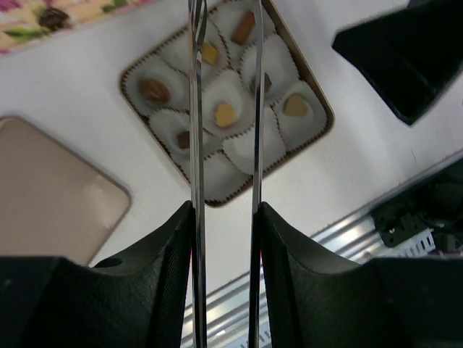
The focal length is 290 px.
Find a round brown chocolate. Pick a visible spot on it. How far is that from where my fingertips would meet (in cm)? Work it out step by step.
Where the fingertips would meet: at (225, 210), depth ~ 14.9 cm
Round brown chocolate: at (153, 90), depth ~ 32.7 cm
Ahead = object depth - fingertip depth = 32.7 - 14.9 = 17.8 cm
Right of the fingertips ~ -8.7 cm
Down from the fingertips ~ -11.7 cm
Total distance = sqrt(ahead**2 + right**2 + down**2) = sqrt(17.8**2 + (-8.7)**2 + (-11.7)**2) = 23.0 cm
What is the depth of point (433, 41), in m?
0.14
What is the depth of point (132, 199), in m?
0.37
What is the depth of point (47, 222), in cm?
36.8
